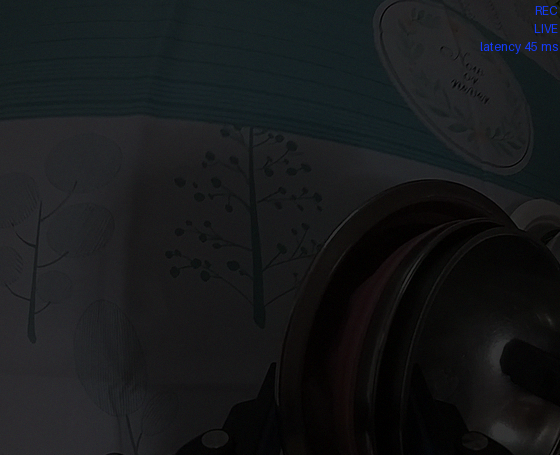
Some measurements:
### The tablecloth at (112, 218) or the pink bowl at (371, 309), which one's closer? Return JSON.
{"value": "pink bowl"}

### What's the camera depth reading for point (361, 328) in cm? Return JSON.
{"value_cm": 9.0}

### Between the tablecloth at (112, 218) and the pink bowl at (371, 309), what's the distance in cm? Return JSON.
{"value_cm": 12.8}

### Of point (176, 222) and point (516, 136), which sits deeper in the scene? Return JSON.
{"value": "point (516, 136)"}

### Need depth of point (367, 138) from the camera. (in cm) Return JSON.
{"value_cm": 21.5}

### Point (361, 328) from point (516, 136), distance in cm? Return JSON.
{"value_cm": 30.3}

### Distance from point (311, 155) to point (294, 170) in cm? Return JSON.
{"value_cm": 1.5}

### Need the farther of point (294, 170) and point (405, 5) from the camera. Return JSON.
{"value": "point (405, 5)"}

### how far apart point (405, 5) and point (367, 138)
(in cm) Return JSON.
{"value_cm": 18.0}

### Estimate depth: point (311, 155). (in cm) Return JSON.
{"value_cm": 19.9}

